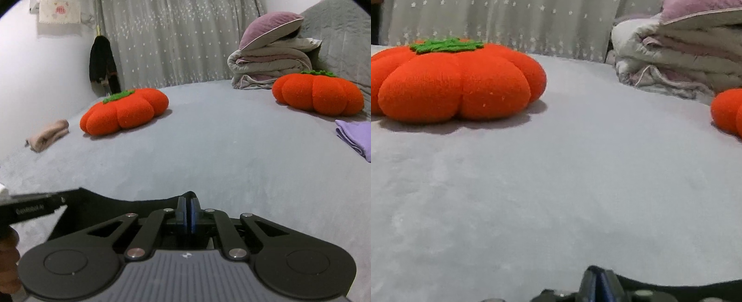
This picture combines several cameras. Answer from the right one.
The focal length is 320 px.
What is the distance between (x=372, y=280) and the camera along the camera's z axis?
189 millimetres

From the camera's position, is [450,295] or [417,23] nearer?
[450,295]

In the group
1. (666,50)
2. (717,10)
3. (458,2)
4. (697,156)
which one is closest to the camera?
(697,156)

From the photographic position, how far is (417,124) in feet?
1.541

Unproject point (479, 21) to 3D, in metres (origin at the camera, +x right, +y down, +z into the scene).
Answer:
(-0.621, -1.023, 2.294)

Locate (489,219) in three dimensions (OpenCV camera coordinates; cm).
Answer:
(-6.2, 6.0, 27.9)

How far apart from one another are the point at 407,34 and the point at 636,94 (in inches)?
83.45

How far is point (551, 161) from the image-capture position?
0.409 m

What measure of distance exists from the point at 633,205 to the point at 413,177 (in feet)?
0.810

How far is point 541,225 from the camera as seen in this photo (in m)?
0.283

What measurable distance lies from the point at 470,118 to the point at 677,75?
80.3 centimetres

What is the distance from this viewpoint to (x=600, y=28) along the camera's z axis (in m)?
2.365

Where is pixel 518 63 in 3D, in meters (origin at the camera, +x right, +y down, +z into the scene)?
(-0.073, -0.166, 0.579)

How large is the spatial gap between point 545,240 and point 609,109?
1.581 ft

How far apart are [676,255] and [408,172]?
0.299m

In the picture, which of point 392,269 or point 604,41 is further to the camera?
point 604,41

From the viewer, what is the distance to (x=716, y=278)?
236 mm

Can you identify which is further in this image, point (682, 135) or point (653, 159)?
point (682, 135)

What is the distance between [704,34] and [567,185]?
2.970 feet

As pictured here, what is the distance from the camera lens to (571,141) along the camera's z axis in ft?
1.587

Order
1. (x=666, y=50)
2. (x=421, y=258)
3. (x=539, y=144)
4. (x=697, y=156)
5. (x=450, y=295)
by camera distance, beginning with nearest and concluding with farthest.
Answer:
(x=450, y=295), (x=421, y=258), (x=539, y=144), (x=697, y=156), (x=666, y=50)

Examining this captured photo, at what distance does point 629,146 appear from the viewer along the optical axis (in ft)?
1.644

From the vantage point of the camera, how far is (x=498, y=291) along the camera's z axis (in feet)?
0.664
